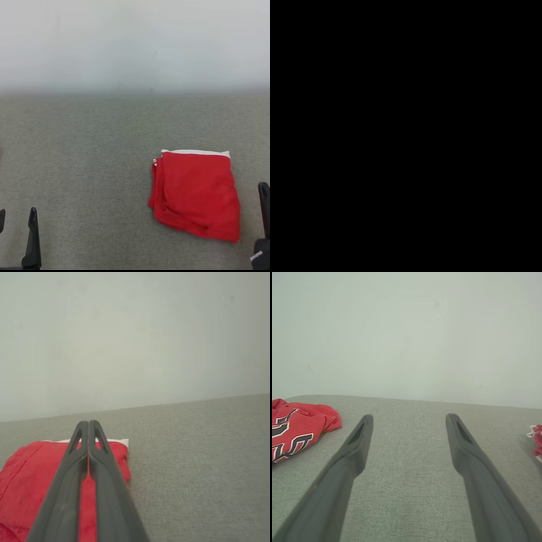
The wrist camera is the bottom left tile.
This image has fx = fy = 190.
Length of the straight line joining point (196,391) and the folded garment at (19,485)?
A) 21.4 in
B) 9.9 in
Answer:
A) 21.4 in
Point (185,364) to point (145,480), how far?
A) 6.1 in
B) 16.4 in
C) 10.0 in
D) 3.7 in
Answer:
B) 16.4 in
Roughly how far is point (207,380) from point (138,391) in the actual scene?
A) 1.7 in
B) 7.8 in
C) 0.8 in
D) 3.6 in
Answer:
B) 7.8 in
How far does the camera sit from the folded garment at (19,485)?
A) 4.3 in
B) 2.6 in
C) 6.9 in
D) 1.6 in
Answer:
C) 6.9 in
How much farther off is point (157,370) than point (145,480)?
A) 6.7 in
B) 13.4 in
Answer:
B) 13.4 in
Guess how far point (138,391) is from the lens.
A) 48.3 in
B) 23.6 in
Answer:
B) 23.6 in
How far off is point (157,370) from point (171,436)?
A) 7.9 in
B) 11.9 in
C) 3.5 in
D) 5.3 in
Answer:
B) 11.9 in
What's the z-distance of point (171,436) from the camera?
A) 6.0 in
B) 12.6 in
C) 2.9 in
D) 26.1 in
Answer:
B) 12.6 in
